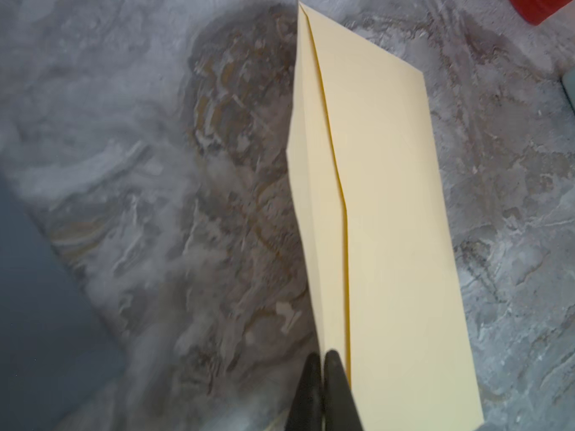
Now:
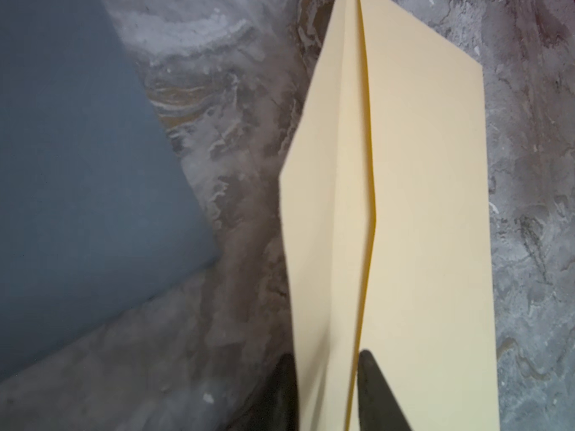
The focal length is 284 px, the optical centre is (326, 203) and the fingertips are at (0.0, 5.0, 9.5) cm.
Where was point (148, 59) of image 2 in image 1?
[47, 206]
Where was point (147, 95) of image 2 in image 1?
[48, 238]
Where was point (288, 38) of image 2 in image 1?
[186, 145]
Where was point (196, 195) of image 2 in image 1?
[102, 313]
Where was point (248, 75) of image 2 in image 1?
[147, 190]
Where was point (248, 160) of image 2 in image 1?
[153, 268]
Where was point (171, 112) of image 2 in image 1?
[73, 246]
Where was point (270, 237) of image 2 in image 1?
[180, 333]
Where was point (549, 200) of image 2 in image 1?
[496, 217]
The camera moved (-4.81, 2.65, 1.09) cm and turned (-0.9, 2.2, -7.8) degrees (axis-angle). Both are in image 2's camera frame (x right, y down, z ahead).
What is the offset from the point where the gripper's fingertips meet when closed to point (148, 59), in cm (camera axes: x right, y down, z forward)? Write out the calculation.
Match in image 1: (47, 206)
Lens distortion: small
With the camera's turn undone = (47, 206) rotated by (0.9, -2.2, 7.8) degrees = (27, 161)
Disparity in x = 27 − 148 = -121 px
Pixels from centre = 27 − 326 = -299 px
Depth = (focal length × move right − pixels from centre × move ahead) / disparity = (284 × (-4.81) − (-299) × 1.09) / (-121) = (-1366.04 − (-325.91)) / (-121) = -1040.13 / (-121) = 8.6 cm
Right of the camera ≈ -5.4 cm
Down from the camera ≈ -4.1 cm
Offset = (right, down, depth) − fingertips = (-5.4, -4.1, 8.6) − (0.0, 5.0, 9.5) = (-5.4, -9.1, -0.9) cm
Between the fingers? no
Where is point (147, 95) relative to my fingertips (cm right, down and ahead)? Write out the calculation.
Match in image 1: (48, 238)
Lens distortion: small
With the camera's turn undone = (48, 238) rotated by (0.9, -2.2, 7.8) degrees = (24, 195)
Disparity in x = 24 − 147 = -123 px
Pixels from centre = 24 − 326 = -302 px
Depth = (focal length × move right − pixels from centre × move ahead) / disparity = (284 × (-4.81) − (-302) × 1.09) / (-123) = (-1366.04 − (-329.18)) / (-123) = -1036.86 / (-123) = 8.4 cm
Right of the camera ≈ -5.3 cm
Down from the camera ≈ -3.0 cm
Offset = (right, down, depth) − fingertips = (-5.3, -3.0, 8.4) − (0.0, 5.0, 9.5) = (-5.3, -8.0, -1.1) cm
Between the fingers? no
